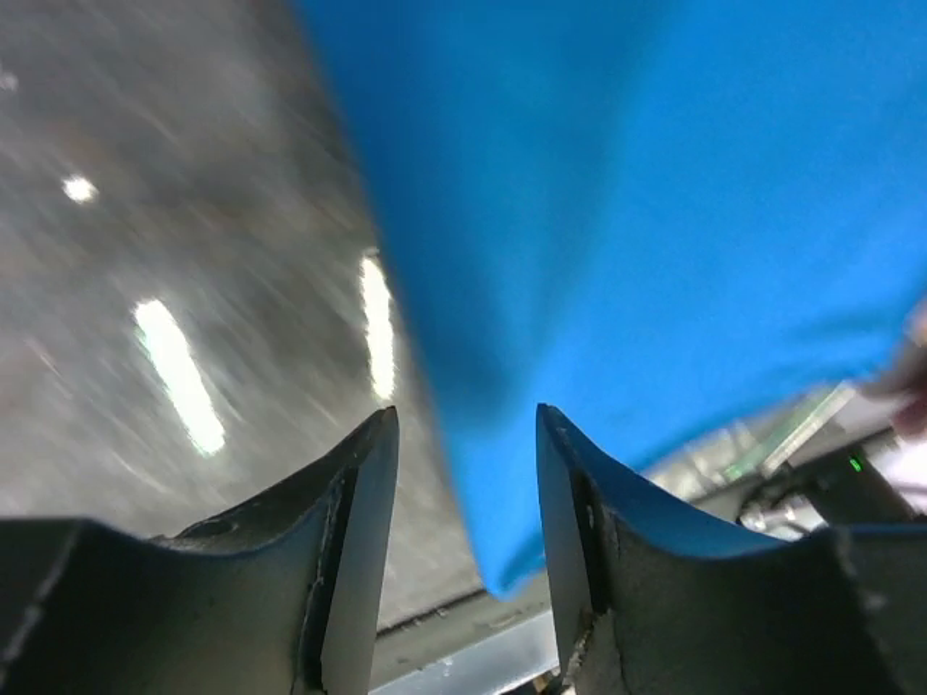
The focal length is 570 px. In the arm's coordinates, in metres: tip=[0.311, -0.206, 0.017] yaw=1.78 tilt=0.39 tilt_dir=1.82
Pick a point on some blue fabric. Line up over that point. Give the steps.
Blue fabric: at (652, 206)
Where the gripper would land: (449, 387)
Gap right in the picture ≈ 0.053 m
Gap up in the picture ≈ 0.046 m
Picture right, in the arm's axes = (cos(yaw), sin(yaw)) = (cos(1.78), sin(1.78)) = (-0.208, 0.978)
Picture up, in the arm's axes = (-sin(yaw), cos(yaw)) = (-0.978, -0.208)
Move = gap right × picture right + gap up × picture up = 0.053 × (-0.208, 0.978) + 0.046 × (-0.978, -0.208) = (-0.056, 0.042) m
Goal = tip + move = (0.311, -0.206) + (-0.056, 0.042) = (0.255, -0.164) m
Distance to move = √((-0.056)² + 0.042²) = 0.070 m
Lined up before the move (within 0.02 m)? 0.070 ≥ 0.02, so no
